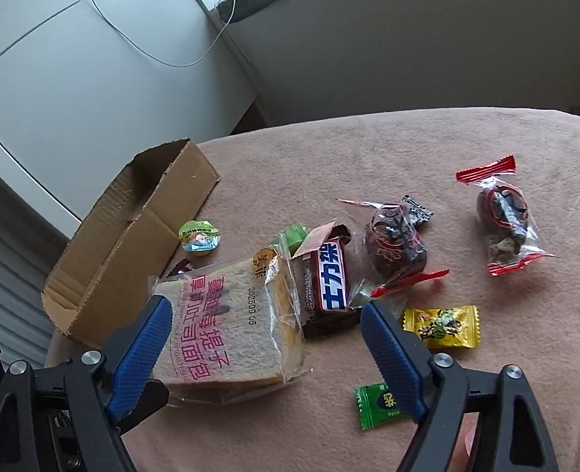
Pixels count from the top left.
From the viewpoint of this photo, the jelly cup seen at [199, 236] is 255 mm away.
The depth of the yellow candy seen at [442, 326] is 134 mm.
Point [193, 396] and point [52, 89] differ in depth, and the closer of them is point [193, 396].
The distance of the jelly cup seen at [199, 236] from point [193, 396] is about 149 mm.
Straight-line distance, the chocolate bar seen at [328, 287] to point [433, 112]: 215 mm.
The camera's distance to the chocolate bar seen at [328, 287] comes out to 170 mm.
